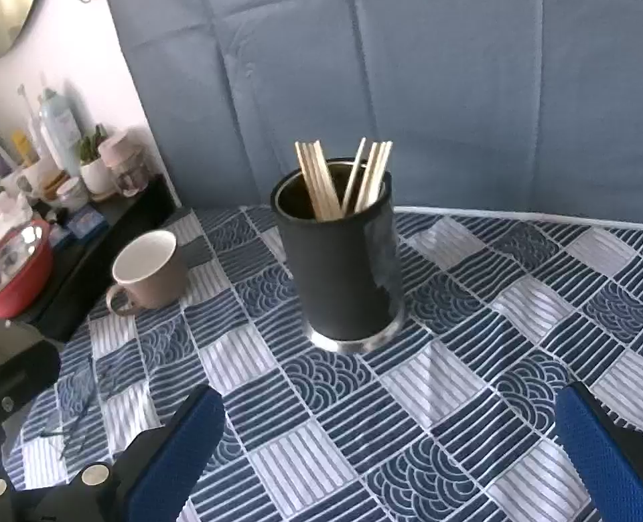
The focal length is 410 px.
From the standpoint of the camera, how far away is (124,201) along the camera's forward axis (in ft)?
2.122

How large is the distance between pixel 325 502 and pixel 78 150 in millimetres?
713

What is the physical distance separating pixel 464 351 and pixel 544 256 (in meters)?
0.180

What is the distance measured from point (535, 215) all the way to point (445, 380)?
28.5 cm

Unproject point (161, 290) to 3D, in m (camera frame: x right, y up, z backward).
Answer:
(-0.207, -0.036, -0.503)

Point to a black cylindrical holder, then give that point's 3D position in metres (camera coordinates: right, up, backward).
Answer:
(342,266), at (0.018, -0.005, -0.350)

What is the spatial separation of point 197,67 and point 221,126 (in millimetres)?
99

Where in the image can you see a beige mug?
(148,273)

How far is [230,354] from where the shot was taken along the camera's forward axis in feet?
1.472

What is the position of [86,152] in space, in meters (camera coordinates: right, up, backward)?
(-0.432, 0.195, -0.643)

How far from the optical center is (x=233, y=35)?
1.558ft

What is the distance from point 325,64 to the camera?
465mm

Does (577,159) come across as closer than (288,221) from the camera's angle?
No

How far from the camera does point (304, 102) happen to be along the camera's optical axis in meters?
0.512

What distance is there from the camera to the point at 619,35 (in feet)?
1.009

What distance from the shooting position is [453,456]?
12.25 inches

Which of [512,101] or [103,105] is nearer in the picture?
[512,101]

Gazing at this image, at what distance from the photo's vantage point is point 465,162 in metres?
0.493

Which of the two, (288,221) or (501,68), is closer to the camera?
(288,221)
